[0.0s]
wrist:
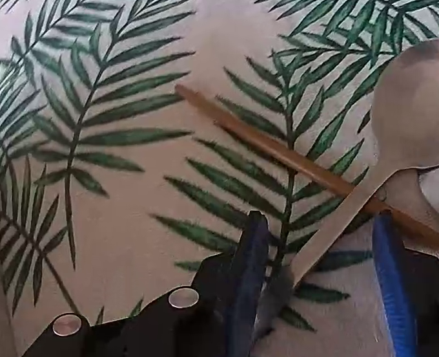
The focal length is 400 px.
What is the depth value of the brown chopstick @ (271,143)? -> 147 millimetres, roughly.
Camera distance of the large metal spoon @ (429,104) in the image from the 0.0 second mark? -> Roughly 127 millimetres from the viewpoint.
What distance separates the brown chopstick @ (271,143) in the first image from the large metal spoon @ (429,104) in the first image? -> Just about 61 millimetres.
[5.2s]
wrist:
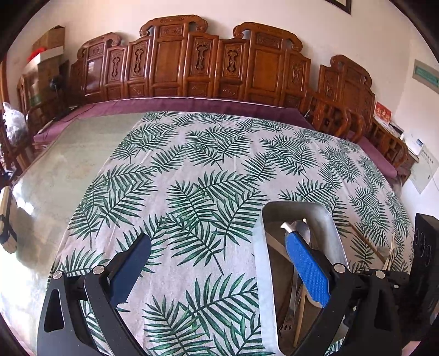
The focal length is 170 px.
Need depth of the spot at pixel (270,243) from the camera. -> Around 222 millimetres.
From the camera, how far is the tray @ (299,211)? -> About 240 millimetres from the camera.
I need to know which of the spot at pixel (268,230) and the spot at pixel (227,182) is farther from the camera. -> It's the spot at pixel (227,182).
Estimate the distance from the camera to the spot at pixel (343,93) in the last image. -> Depth: 969 millimetres.
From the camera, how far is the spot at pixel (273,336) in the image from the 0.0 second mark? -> Roughly 123 millimetres from the viewpoint.
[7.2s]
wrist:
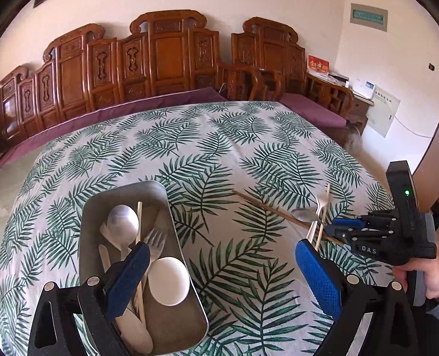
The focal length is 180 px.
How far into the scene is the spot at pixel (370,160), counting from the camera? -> Roughly 1340 millimetres from the viewpoint.
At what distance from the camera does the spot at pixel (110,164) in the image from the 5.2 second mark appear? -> 331 millimetres, roughly.
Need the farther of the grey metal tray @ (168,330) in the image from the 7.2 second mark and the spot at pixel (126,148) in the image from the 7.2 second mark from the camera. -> The spot at pixel (126,148) in the image from the 7.2 second mark, it's more distant.
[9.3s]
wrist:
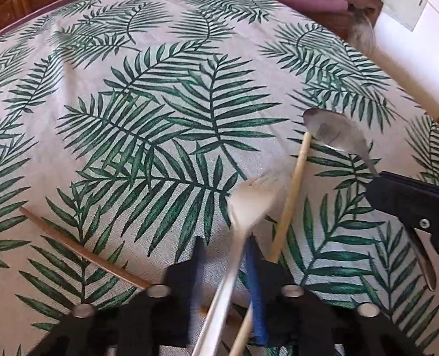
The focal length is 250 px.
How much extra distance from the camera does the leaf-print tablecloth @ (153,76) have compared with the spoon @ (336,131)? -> Close to 76 millimetres.
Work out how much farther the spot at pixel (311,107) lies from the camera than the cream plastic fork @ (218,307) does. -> Around 93 millimetres, I think.
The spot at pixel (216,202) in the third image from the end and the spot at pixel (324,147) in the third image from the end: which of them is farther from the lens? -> The spot at pixel (324,147) in the third image from the end, by depth.
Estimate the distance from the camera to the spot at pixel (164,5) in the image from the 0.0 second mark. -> It's roughly 191 millimetres from the lens.
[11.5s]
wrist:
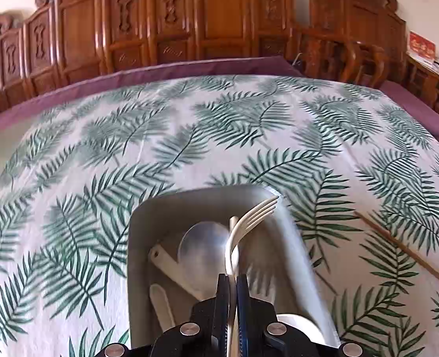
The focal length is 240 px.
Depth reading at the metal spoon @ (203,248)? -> Looks like 164 millimetres.
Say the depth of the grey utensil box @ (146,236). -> It's 194 millimetres away.
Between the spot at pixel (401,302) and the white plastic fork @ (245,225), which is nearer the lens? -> The white plastic fork @ (245,225) is closer to the camera.
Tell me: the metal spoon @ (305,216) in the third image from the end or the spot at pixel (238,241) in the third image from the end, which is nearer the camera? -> The spot at pixel (238,241) in the third image from the end is nearer.
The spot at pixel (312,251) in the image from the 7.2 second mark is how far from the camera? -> Close to 91 millimetres.
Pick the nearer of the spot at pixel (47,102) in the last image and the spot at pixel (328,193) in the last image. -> Closer: the spot at pixel (328,193) in the last image
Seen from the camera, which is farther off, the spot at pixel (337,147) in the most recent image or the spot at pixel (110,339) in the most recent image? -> It's the spot at pixel (337,147) in the most recent image.
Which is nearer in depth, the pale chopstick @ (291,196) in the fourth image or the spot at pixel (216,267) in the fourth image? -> Going with the spot at pixel (216,267) in the fourth image.
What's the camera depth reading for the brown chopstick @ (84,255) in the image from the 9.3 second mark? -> 122 millimetres from the camera.
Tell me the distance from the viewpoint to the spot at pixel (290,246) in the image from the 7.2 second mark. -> Around 230 millimetres.
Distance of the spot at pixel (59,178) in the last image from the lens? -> Roughly 300 millimetres from the viewpoint.
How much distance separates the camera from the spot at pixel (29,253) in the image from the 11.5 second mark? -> About 208 millimetres.
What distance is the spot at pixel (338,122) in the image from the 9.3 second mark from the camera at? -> It's about 129 millimetres away.
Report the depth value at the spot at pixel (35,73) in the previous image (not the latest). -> The depth is 207 millimetres.
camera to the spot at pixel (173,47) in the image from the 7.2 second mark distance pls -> It's about 965 millimetres away.
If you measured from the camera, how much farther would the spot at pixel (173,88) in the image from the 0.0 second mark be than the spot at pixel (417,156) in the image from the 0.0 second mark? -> Around 45 millimetres deeper.
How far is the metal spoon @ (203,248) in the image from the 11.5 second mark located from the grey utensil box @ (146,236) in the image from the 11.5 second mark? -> Roughly 59 millimetres in a straight line.
